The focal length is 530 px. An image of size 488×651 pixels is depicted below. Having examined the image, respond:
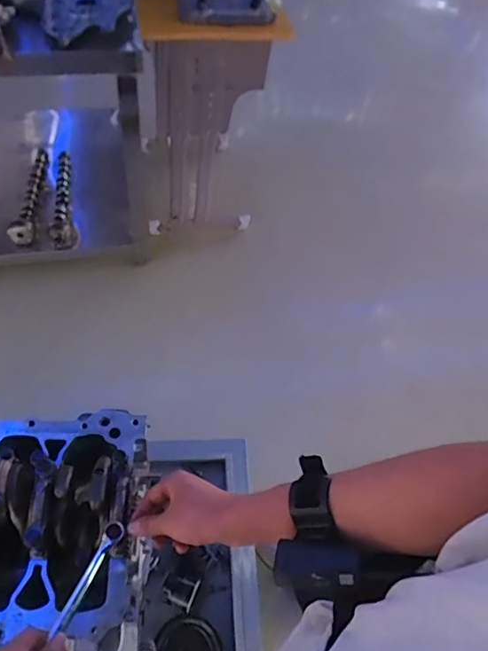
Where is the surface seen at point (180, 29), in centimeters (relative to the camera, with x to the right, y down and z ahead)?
(-16.2, -75.1, 133.9)

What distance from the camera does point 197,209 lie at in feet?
5.85

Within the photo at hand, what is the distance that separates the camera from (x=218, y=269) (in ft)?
6.64

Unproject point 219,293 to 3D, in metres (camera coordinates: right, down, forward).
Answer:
(-0.099, -0.129, 2.103)

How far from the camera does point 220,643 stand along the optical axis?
1.06 meters

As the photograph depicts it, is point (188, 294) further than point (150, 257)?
Yes

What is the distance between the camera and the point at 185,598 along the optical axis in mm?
1081

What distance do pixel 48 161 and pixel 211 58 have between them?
2.440 ft

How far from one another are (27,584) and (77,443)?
166mm

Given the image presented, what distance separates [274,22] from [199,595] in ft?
4.47

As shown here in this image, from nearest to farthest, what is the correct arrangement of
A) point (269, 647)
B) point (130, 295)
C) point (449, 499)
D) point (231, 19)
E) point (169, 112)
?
1. point (449, 499)
2. point (269, 647)
3. point (231, 19)
4. point (169, 112)
5. point (130, 295)

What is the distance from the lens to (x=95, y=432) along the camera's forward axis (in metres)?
0.65

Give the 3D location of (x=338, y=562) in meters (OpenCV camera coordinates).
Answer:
(0.075, 0.188, 0.418)

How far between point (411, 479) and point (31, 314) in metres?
1.76

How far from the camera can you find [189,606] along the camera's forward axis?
42.65 inches

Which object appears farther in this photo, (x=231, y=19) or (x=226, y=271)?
(x=226, y=271)

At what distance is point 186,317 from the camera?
2152 millimetres

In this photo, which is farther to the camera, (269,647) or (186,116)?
(186,116)

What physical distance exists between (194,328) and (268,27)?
119.1 centimetres

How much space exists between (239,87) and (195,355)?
1177 mm

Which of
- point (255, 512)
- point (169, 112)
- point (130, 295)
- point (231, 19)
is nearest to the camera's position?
point (255, 512)

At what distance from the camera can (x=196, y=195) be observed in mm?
1742

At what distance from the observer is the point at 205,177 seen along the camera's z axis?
1707 mm
